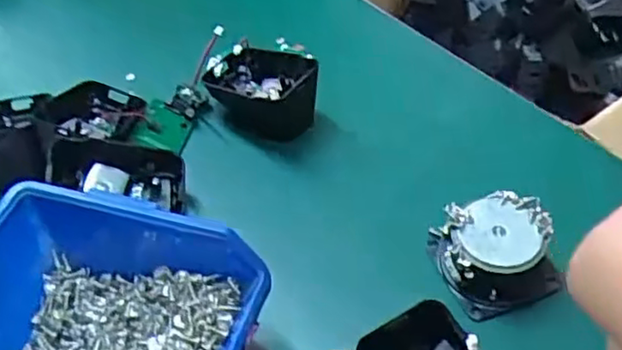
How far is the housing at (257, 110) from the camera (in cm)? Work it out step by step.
Opposite edges: (201, 82), (317, 82)
True size ≈ 7.2 cm
Apparent size = 317 - 201 = 116 px
Focal length ≈ 660 px
Depth = focal length * true size / apparent size = 660 * 7.2 / 116 = 41.0 cm
